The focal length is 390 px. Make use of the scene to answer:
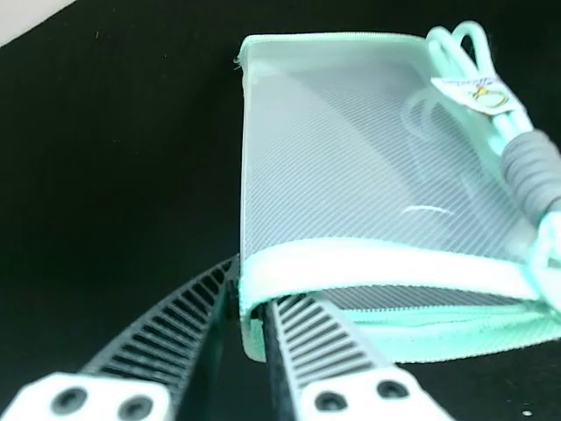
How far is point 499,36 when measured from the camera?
9.92 inches

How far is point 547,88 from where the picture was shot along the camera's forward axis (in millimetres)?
245

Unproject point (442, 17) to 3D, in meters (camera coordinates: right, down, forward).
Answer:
(0.106, -0.129, 0.261)

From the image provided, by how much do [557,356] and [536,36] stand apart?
7.90 inches

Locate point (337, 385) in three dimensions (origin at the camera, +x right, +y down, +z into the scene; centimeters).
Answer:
(1.1, 3.3, 7.6)

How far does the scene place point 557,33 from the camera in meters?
0.24

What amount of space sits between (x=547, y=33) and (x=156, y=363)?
28.7cm

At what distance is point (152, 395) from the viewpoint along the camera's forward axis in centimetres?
7.3

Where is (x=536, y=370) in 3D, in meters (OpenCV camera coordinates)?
(0.163, 0.099, 0.251)

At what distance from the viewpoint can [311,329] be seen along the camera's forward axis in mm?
99

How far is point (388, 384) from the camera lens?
3.07 inches

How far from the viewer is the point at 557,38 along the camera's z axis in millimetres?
242

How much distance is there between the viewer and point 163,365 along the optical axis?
0.09 m

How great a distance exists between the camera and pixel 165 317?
10.4 cm

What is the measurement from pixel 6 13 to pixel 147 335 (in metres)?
0.36
